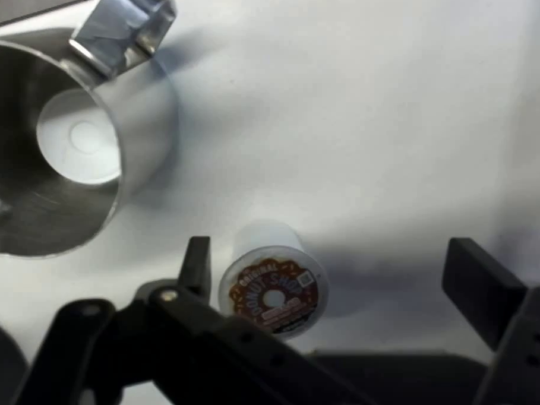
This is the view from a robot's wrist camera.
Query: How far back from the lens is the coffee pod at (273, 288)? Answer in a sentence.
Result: From the lens, the coffee pod at (273, 288) is about 189 mm away.
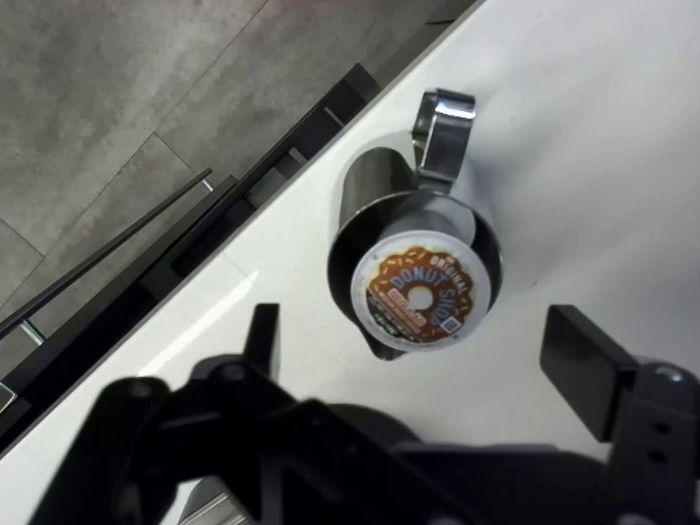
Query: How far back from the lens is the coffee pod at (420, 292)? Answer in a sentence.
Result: From the lens, the coffee pod at (420, 292) is about 171 mm away.
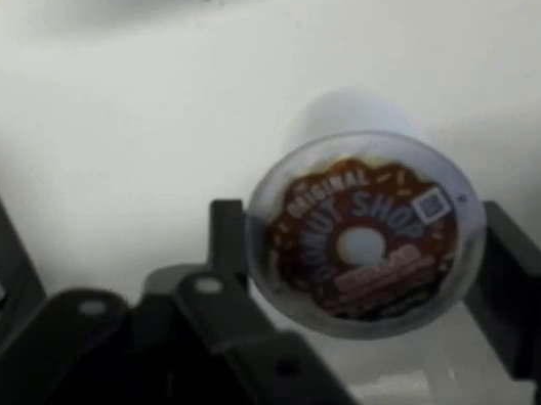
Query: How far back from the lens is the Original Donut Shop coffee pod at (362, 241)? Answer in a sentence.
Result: From the lens, the Original Donut Shop coffee pod at (362, 241) is about 154 mm away.
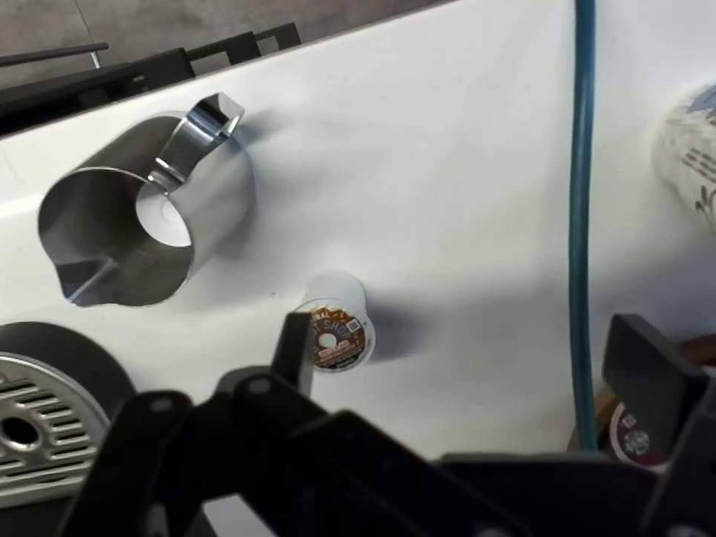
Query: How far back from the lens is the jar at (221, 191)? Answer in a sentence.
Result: From the lens, the jar at (221, 191) is about 258 mm away.
